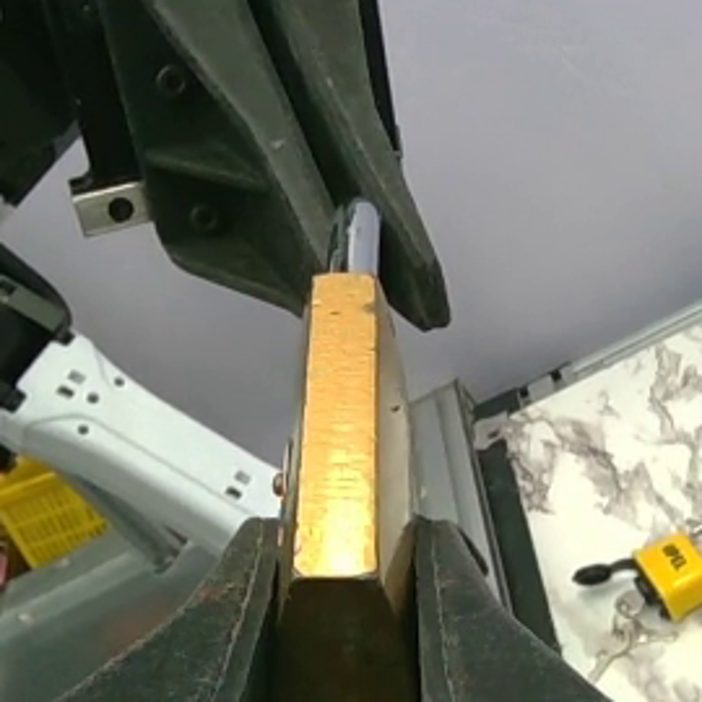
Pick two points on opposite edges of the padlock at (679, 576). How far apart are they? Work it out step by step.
Real size ≈ 4.4 cm
Endpoints: (664, 539), (693, 609)
Size in the image = √((693 - 664)² + (609 - 539)²) = 76 px
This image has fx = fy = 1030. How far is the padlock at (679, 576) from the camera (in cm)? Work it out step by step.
Distance from the camera = focal length × real size / size in the image = 1030 × 4.4 / 76 = 59.6 cm
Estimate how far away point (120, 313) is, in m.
0.796
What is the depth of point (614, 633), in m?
0.618
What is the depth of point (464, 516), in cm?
75.6
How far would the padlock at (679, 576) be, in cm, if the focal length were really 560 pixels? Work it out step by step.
Distance from the camera = focal length × real size / size in the image = 560 × 4.4 / 76 = 32.4 cm
